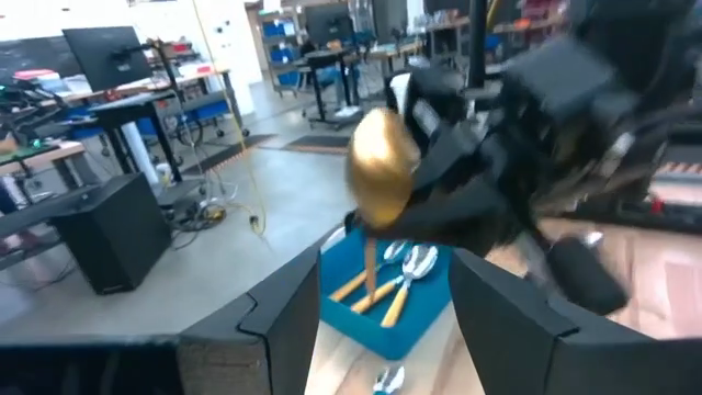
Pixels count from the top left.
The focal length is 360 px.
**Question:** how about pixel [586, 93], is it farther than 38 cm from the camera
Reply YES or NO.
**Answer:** NO

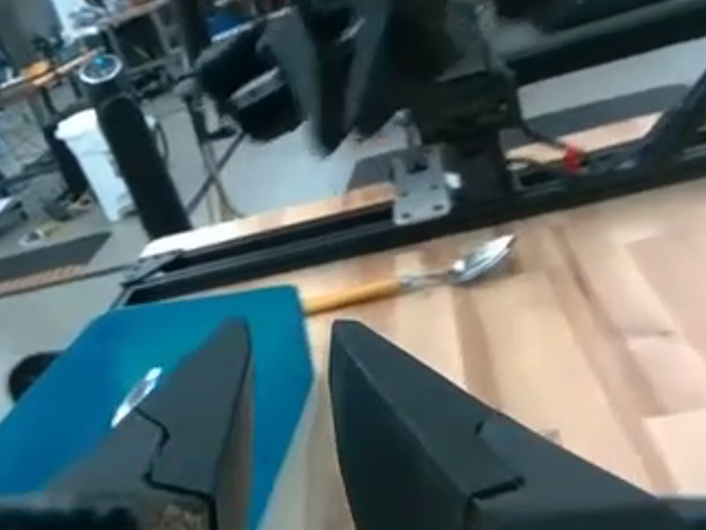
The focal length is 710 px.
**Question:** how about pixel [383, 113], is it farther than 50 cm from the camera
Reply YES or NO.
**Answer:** NO

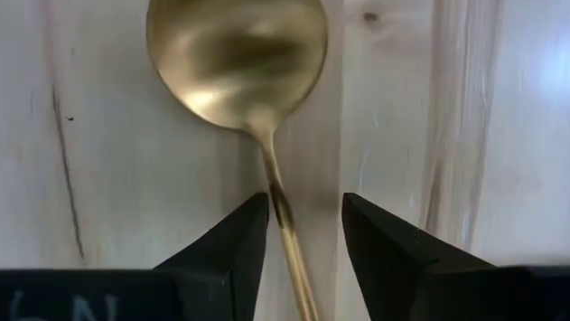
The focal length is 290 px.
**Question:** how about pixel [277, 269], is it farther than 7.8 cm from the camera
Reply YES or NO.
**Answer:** YES

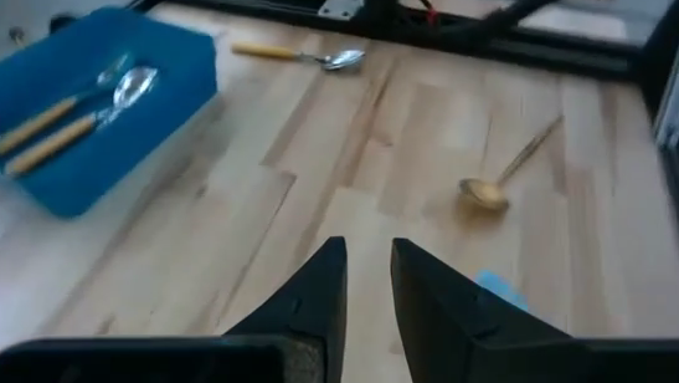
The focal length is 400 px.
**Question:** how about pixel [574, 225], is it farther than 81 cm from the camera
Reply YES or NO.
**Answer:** NO

